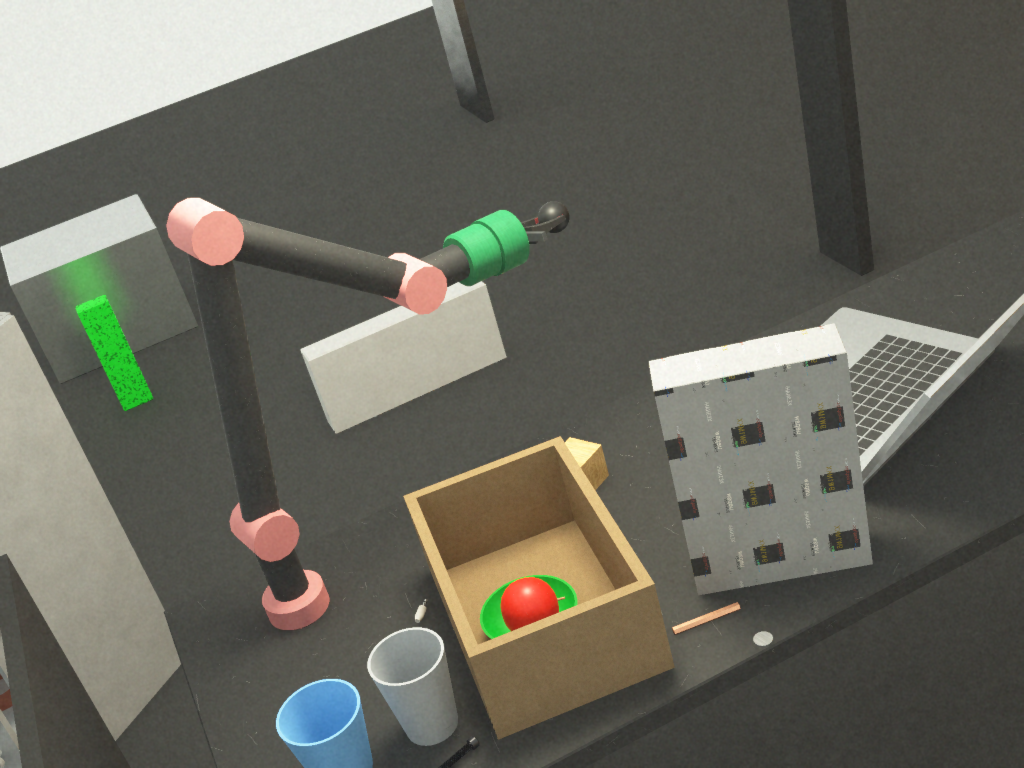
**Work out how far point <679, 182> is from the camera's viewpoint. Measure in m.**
Approximately 3.80 m

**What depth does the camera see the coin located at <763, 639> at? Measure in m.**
Approximately 1.41 m

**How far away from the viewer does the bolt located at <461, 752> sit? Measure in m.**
Approximately 1.37 m

